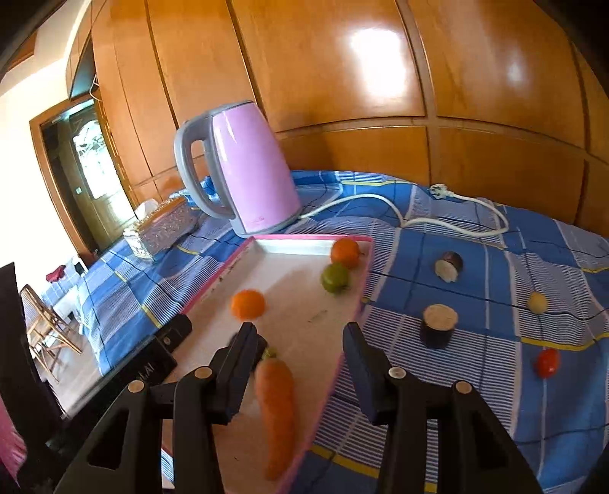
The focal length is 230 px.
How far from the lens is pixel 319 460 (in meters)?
0.124

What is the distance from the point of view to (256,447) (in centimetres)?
13.7

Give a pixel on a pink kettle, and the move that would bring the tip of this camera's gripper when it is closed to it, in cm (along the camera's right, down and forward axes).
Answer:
[255,171], offset (-7.3, -18.8, 22.5)

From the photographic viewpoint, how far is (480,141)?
293 millimetres

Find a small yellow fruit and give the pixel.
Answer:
(537, 301)

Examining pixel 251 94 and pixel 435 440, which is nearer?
pixel 435 440

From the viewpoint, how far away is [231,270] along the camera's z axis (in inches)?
12.48

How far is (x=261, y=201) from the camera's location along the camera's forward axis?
0.379m

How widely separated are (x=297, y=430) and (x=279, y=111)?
58.7cm

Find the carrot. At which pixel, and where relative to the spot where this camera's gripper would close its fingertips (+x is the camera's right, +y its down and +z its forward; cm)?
(275,402), offset (-1.8, 6.3, 1.7)

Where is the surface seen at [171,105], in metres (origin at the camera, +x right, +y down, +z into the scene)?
(-0.452, -0.562, 0.586)

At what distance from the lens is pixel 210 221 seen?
55.6 cm

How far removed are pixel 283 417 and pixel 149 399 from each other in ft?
0.355

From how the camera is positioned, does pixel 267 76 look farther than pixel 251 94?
No

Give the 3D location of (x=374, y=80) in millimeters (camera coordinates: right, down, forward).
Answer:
(144, -354, 329)

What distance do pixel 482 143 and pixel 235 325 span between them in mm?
512

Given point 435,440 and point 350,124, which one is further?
point 350,124

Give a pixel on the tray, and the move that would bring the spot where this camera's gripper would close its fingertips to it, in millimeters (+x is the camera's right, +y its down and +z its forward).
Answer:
[304, 237], offset (6, -74, 189)

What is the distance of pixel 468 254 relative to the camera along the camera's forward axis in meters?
0.252

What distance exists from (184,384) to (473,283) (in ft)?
0.947

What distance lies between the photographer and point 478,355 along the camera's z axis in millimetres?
155
